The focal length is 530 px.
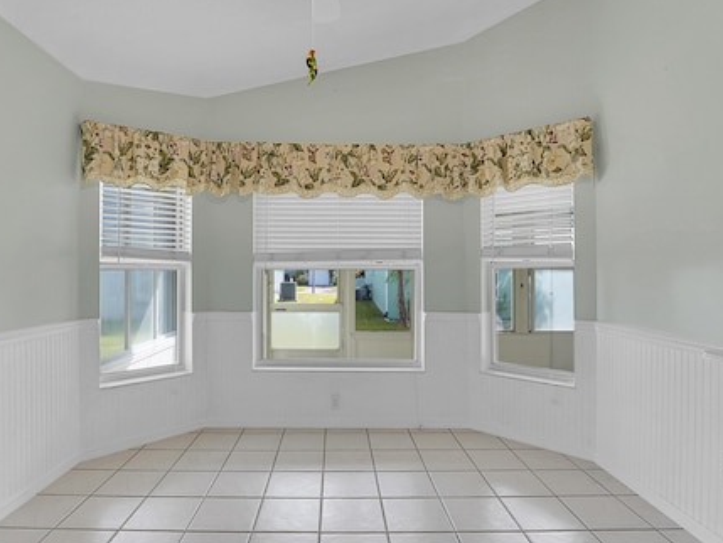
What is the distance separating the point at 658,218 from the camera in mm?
2801

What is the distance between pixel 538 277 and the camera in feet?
12.6

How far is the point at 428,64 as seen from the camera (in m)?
3.97

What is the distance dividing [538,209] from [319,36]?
1851 mm

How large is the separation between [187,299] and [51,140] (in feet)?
4.65

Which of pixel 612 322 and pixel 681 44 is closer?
pixel 681 44

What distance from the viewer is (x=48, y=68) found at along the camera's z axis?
2.97 m

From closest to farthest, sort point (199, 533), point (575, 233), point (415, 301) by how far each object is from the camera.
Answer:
point (199, 533)
point (575, 233)
point (415, 301)

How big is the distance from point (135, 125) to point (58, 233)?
0.95m

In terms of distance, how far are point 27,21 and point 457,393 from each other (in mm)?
3594

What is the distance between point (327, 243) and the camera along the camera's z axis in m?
4.00

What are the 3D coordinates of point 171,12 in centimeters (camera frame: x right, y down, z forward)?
(-103, -139, 276)

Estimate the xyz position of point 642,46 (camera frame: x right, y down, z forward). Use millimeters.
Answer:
(1483, -1193, 2889)

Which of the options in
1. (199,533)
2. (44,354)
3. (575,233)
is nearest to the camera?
(199,533)

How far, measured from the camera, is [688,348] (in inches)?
100.0

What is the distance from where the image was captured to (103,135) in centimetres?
331

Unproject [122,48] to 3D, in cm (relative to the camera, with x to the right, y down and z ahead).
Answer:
(-143, -133, 305)

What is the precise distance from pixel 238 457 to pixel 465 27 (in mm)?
3288

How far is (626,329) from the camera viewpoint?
3.04 m

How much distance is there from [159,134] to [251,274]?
120cm

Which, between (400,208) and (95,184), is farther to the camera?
(400,208)

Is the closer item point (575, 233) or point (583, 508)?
point (583, 508)

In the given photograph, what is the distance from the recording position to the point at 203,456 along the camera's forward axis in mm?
3382
